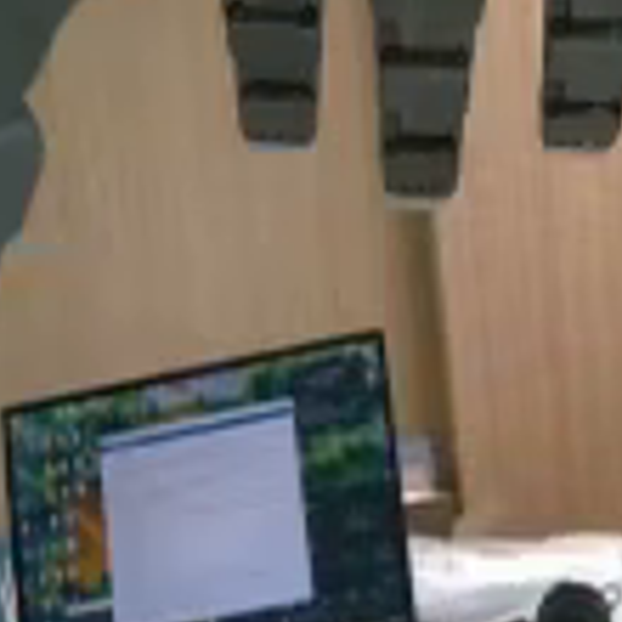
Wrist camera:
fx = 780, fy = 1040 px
does pixel (579, 195) exceed 2 meters in distance from the camera
Answer yes or no.
Answer: Yes
Which of pixel (398, 302) and the monitor at pixel (212, 534) is at the front, depth-wise?
Answer: monitor at pixel (212, 534)
Is the gap between the camera and pixel (325, 155) smaller than 4.1 meters? Answer yes or no.
Answer: Yes
Does pixel (421, 432) appear closer to the camera than pixel (161, 415) in this picture? Answer yes or no.
Answer: No
So how far away from us is pixel (121, 110) in this picture? Use meters.
Answer: 2.9
What distance is pixel (500, 551) from the camera at? Use meters.
Answer: 1.1
need distance pixel (398, 302) to the monitor at pixel (212, 534)
Use meters.
Answer: 1.9
